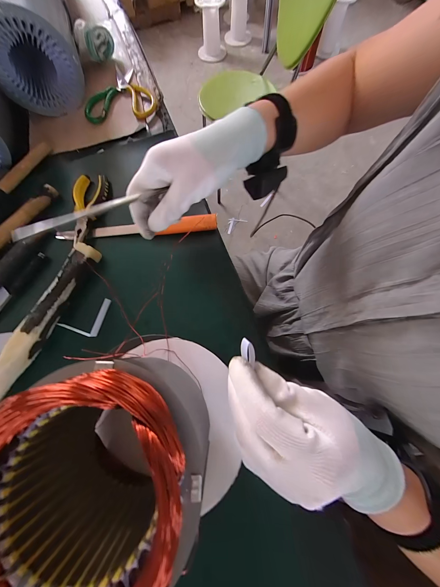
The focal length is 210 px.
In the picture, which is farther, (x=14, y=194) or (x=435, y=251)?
(x=14, y=194)

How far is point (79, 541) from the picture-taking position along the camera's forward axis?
17.1cm

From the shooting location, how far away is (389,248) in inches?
7.70

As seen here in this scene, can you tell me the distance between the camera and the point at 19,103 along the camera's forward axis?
1.373 feet

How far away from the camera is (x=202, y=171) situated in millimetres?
194

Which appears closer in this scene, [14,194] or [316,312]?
[316,312]

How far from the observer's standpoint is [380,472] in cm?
17.9

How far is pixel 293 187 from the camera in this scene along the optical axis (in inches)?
47.11

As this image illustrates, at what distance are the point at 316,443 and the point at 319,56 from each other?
2.609 metres

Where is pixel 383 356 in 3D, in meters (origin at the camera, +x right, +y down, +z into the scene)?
(0.160, 0.061, 0.216)

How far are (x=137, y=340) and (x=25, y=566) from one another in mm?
194

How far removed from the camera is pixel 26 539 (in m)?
0.152

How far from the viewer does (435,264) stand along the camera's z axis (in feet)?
0.563

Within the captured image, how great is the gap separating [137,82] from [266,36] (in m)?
2.200

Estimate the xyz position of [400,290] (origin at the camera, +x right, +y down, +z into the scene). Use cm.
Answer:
(16.2, -0.4, 19.4)

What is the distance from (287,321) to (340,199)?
119.8 centimetres

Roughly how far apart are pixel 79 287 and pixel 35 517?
0.272 m

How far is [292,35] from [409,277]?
127.5 cm

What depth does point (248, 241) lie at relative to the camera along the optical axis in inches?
47.41

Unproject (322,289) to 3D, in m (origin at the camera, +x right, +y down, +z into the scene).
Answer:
(0.137, -0.007, 0.290)

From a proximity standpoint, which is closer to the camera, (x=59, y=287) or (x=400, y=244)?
(x=400, y=244)

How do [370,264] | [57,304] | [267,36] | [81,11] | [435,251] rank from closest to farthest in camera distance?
[435,251]
[370,264]
[57,304]
[81,11]
[267,36]

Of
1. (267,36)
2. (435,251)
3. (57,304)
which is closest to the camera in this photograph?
(435,251)
